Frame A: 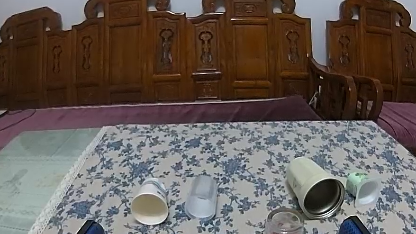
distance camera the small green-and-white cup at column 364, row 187 Approximately 55.9 centimetres
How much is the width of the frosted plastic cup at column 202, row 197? Approximately 5.6 centimetres
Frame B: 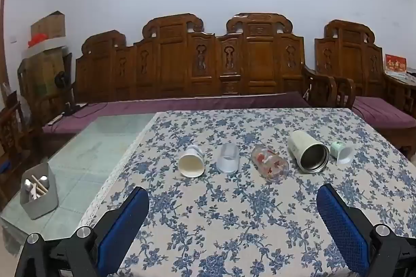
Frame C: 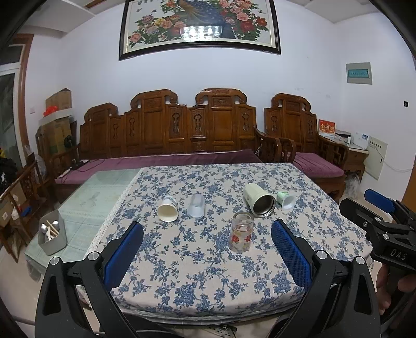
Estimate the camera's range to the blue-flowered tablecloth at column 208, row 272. Approximately 34.7 centimetres
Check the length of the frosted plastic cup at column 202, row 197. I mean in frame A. Approximately 9.3 centimetres
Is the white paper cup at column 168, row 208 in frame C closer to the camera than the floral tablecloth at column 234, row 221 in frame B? Nope
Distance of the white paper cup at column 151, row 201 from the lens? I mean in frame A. Approximately 52.0 centimetres
